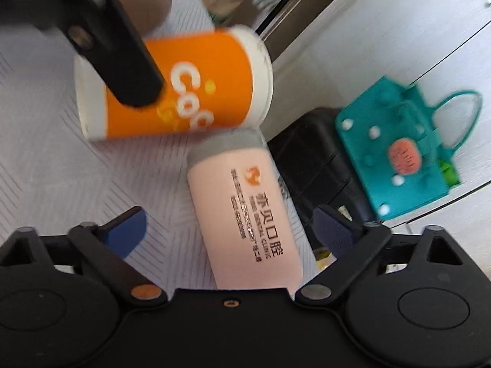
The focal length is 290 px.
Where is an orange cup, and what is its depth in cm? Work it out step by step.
Position in the image: (219, 78)
Edges: (170, 37), (178, 132)
Apparent size = sqrt((178 - 170)^2 + (132 - 37)^2) = 95 px
Real size: about 6.8 cm
Distance = focal length * real size / apparent size = 290 * 6.8 / 95 = 20.8 cm
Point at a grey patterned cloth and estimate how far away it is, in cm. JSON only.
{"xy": [5, 158], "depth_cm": 14.8}
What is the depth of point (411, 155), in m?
0.495
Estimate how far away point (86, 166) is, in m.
0.179
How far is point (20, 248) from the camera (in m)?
0.069
